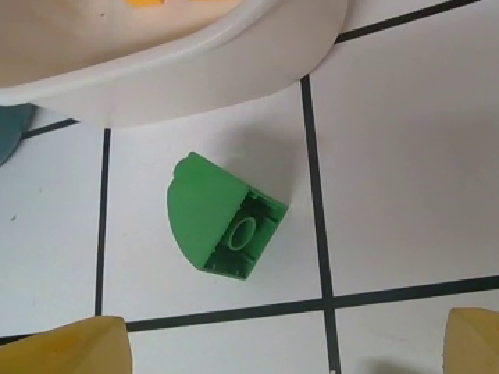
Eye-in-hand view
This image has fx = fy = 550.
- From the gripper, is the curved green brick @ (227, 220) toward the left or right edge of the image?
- Left.
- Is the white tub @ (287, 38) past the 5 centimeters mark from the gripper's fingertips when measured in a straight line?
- Yes.
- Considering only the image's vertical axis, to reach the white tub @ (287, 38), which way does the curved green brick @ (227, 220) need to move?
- Up.
